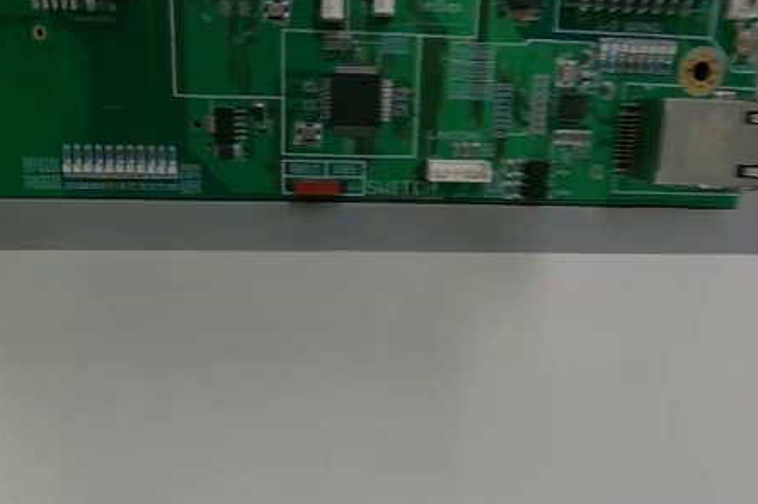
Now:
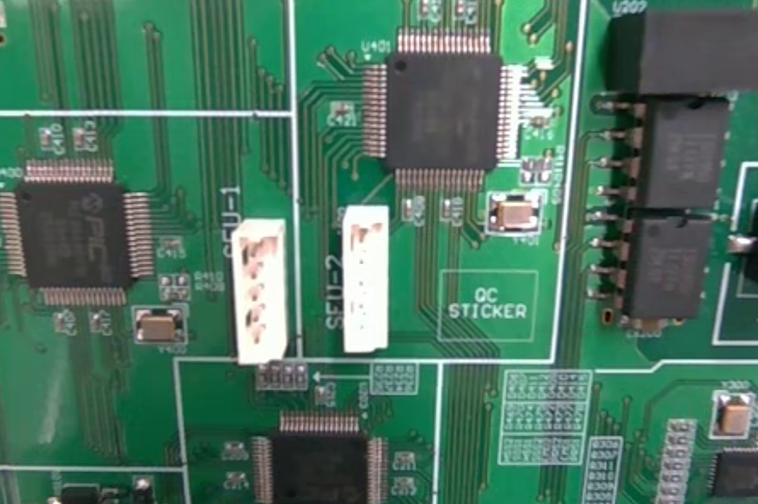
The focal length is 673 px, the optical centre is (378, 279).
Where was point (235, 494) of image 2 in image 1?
[309, 113]
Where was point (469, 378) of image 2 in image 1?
[432, 46]
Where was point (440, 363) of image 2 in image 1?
[418, 36]
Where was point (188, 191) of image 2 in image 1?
out of view
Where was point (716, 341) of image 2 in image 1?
[556, 30]
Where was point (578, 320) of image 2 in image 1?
[487, 15]
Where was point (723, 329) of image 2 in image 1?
[559, 23]
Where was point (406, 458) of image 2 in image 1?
[400, 92]
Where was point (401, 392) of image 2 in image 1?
[399, 52]
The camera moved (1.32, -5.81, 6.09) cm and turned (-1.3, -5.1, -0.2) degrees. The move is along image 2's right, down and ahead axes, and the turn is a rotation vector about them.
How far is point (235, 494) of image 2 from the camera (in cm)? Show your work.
Match in image 1: (309, 113)
Lens distortion: small
Without the rotation = (309, 113) rotated by (1.3, 5.1, 0.2) degrees = (370, 97)
Disparity in y = 97 - 494 = -397 px
Pixels from centre = 97 - 279 = -182 px
Depth = (focal length × move down - pixels from centre × move ahead) / disparity = (673 × (-5.81) - (-182) × 6.09) / (-397) = (-3910.13 - (-1108.38)) / (-397) = -2801.75 / (-397) = 7.1 cm
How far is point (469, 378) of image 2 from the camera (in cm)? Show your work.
Match in image 1: (432, 46)
Lens distortion: small
Without the rotation = (432, 46) rotated by (1.3, 5.1, 0.2) degrees = (494, 26)
Disparity in y = 26 - 378 = -352 px
Pixels from centre = 26 - 279 = -253 px
Depth = (focal length × move down - pixels from centre × move ahead) / disparity = (673 × (-5.81) - (-253) × 6.09) / (-352) = (-3910.13 - (-1540.77)) / (-352) = -2369.36 / (-352) = 6.7 cm
